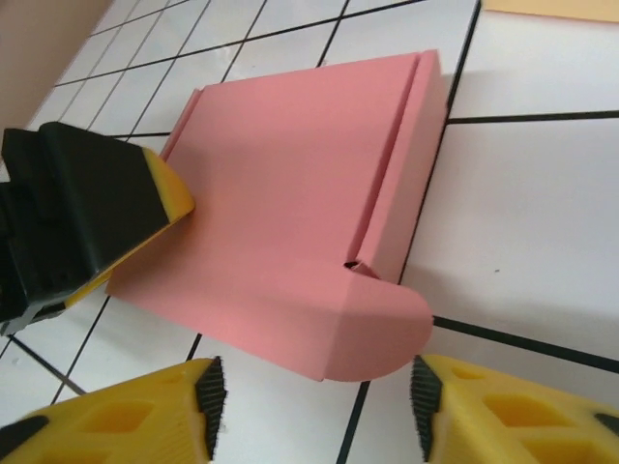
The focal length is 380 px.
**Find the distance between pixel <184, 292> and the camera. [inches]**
6.9 in

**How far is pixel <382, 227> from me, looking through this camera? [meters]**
0.140 m

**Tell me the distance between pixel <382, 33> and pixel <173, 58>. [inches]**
9.8 in

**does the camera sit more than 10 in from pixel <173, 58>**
Yes

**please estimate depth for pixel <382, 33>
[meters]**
0.248 m

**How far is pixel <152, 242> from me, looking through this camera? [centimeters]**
20.5 cm

